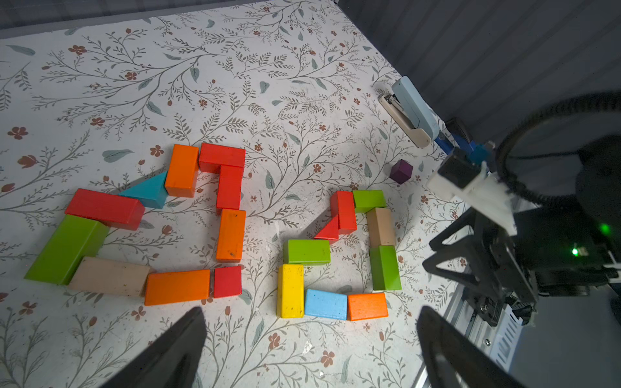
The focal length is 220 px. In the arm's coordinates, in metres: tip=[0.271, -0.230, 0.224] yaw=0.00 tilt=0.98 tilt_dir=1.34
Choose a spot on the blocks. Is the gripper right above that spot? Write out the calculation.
Blocks: pixel (229, 235)
Where the gripper would land: (256, 313)
Error right in the image ≈ -0.045 m
Error up in the image ≈ 0.080 m
Image right, in the arm's axes = (cos(yaw), sin(yaw)) = (cos(0.00), sin(0.00)) = (1.000, 0.000)
Image up, in the arm's axes = (-sin(yaw), cos(yaw)) = (0.000, 1.000)
Move = error right * image right + error up * image up = -0.045 * (1.000, 0.000) + 0.080 * (0.000, 1.000) = (-0.045, 0.080) m
Target = tip + move = (0.271, -0.230) + (-0.045, 0.080) = (0.226, -0.150) m
Distance to move = sqrt((-0.045)^2 + 0.080^2) = 0.092 m
Lined up (within 0.02 m)? 0.092 >= 0.02, so no
